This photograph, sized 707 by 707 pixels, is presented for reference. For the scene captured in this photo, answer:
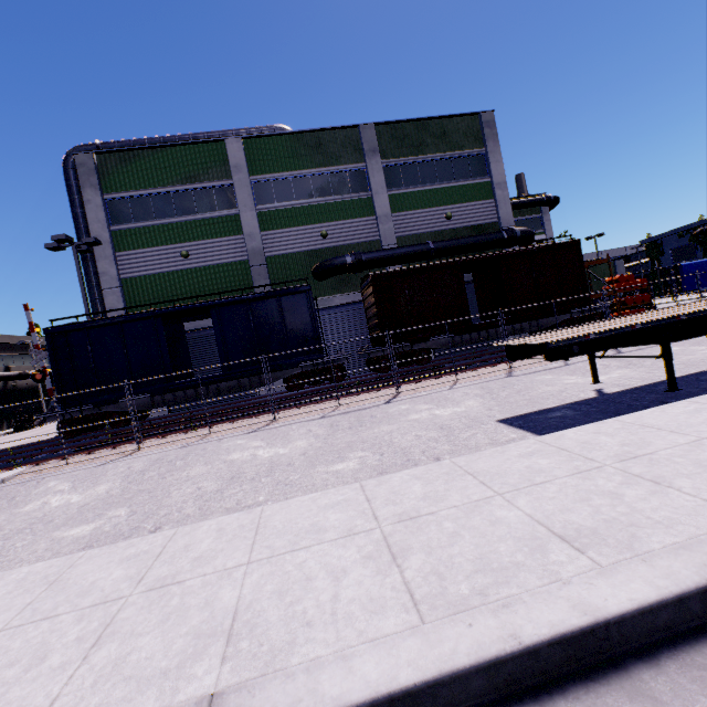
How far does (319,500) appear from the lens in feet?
14.0

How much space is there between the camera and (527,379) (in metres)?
10.9

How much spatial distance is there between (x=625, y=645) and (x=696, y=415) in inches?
160

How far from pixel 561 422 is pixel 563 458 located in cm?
317

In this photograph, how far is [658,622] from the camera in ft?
6.55

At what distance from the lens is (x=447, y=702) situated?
1813mm

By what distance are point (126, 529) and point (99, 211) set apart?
20.1m

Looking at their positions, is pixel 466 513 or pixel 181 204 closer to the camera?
pixel 466 513

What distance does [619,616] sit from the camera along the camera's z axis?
77.2 inches

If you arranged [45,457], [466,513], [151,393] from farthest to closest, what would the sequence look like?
1. [151,393]
2. [45,457]
3. [466,513]

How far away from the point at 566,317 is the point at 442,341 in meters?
6.77

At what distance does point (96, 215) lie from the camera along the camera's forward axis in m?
19.4

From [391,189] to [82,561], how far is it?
74.2ft

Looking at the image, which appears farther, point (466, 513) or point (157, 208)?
point (157, 208)

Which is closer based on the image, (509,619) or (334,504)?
(509,619)

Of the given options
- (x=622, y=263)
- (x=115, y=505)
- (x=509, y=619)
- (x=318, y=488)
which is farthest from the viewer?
(x=622, y=263)

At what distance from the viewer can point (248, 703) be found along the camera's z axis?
6.07 feet

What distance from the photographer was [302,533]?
357 centimetres

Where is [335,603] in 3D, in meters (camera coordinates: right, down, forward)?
(-0.13, 1.76, 2.49)

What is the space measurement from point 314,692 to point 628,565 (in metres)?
2.07

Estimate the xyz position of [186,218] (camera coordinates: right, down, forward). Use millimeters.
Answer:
(-9572, -7740, 20219)

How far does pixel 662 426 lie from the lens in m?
4.48

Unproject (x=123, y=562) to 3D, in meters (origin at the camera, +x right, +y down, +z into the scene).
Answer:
(-2.40, 2.18, 3.68)
